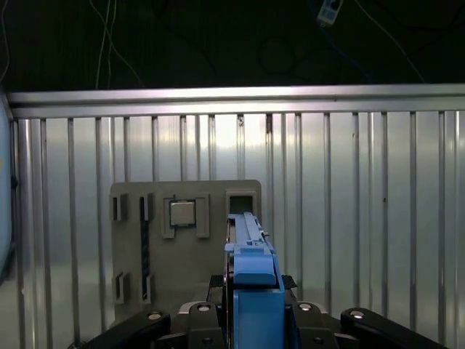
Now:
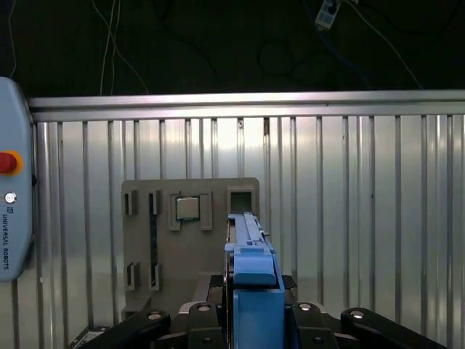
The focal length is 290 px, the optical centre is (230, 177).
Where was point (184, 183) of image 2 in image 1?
[178, 186]
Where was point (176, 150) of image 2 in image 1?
[170, 149]
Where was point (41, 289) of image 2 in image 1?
[23, 301]
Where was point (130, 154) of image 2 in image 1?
[120, 154]
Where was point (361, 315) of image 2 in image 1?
on the gripper
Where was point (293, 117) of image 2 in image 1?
[299, 113]
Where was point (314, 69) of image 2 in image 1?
[316, 67]
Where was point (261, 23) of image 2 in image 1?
[262, 19]
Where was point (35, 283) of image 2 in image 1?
[16, 296]
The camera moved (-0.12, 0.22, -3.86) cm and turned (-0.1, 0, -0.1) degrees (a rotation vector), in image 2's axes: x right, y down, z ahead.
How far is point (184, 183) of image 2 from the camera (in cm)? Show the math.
Match in image 1: (178, 186)
Lens distortion: small
Corrected for the turn = (178, 186) rotated by (0.1, 0, 0.1) degrees = (178, 185)
Parallax in x = 178 - 184 = -6 px, too small to triangulate
Estimated depth ≈ 43.4 cm
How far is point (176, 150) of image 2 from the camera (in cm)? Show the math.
Match in image 1: (170, 149)
Lens distortion: small
Corrected for the turn = (170, 149) rotated by (0.1, 0, 0.1) degrees = (170, 148)
Parallax in x = 170 - 176 = -6 px, too small to triangulate
Estimated depth ≈ 44.3 cm
